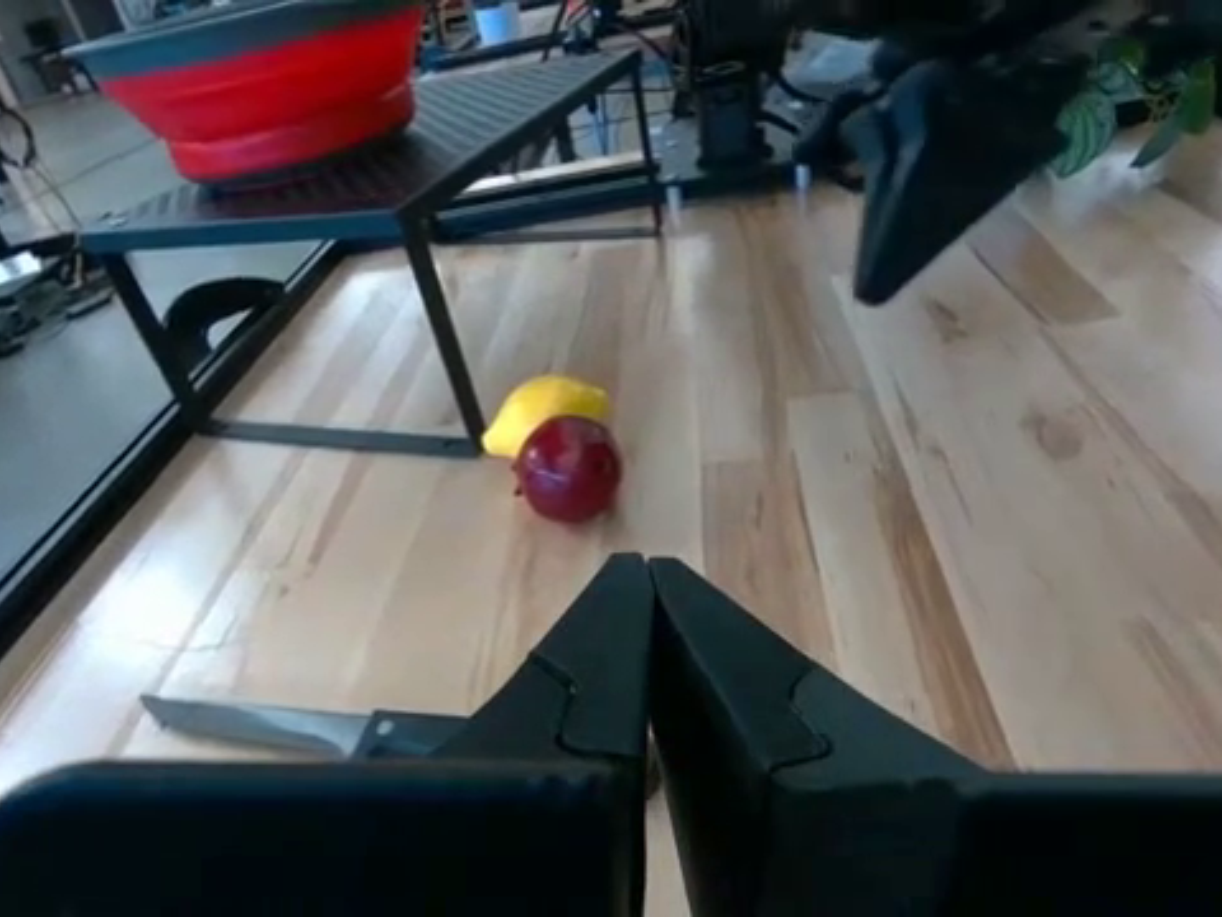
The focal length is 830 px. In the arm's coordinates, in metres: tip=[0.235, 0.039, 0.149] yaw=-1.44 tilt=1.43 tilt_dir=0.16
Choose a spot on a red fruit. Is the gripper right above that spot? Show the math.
Red fruit: pixel (568, 472)
Spot straight below the gripper: below the picture
Error right in the picture ≈ -0.034 m
Error up in the picture ≈ 0.224 m
Picture right, in the arm's axes = (cos(yaw), sin(yaw)) = (cos(-1.44), sin(-1.44)) = (0.130, -0.991)
Picture up, in the arm's axes = (-sin(yaw), cos(yaw)) = (0.991, 0.130)
Move = error right × picture right + error up × picture up = -0.034 × (0.130, -0.991) + 0.224 × (0.991, 0.130) = (0.218, 0.063) m
Goal = tip + move = (0.235, 0.039) + (0.218, 0.063) = (0.453, 0.102) m
Distance to move = √(0.218² + 0.063²) = 0.227 m
Lined up (within 0.02 m)? 0.227 ≥ 0.02, so no
